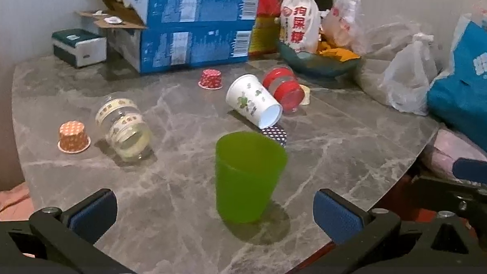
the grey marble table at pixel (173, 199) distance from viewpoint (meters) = 0.345
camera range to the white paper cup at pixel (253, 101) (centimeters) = 48.8
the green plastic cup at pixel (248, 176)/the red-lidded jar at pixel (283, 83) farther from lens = red-lidded jar
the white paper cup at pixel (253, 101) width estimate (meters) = 0.059
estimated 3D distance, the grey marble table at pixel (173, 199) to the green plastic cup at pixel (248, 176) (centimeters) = 11.1
